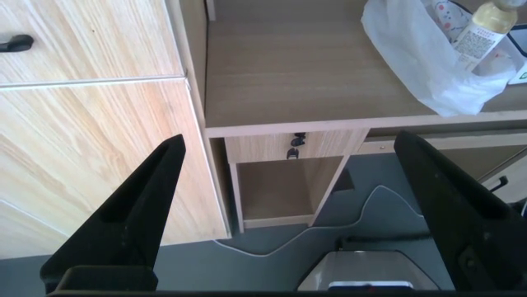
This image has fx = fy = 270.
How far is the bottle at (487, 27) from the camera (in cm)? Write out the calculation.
Actual span ≈ 6.2 cm
Edge pixels: (472, 15), (501, 38)
Span in the image = √((501 - 472)² + (38 - 15)²) = 37 px
Distance = focal length · actual span / span in the image = 270 · 6.2 / 37 = 45.2 cm
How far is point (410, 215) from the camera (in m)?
1.14
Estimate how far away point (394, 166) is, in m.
1.27
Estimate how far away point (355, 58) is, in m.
0.59
